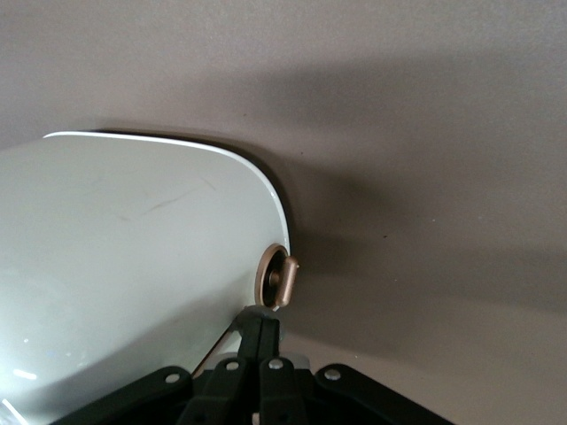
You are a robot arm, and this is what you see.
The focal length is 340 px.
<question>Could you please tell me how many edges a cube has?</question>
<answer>12 edges</answer>
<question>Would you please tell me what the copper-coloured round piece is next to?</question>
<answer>It is next to the edge of the glossy white object, just above the black gripper.</answer>
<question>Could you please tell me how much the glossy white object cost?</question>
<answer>Sorry, the photo can't show that.</answer>
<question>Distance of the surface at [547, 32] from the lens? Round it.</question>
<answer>About 5 inches.</answer>
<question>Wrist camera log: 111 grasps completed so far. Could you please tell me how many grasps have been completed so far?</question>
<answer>111 grasps</answer>
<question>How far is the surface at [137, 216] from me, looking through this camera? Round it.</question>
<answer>About 6 inches.</answer>
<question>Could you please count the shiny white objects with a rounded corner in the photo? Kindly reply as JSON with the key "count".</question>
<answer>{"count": 1}</answer>
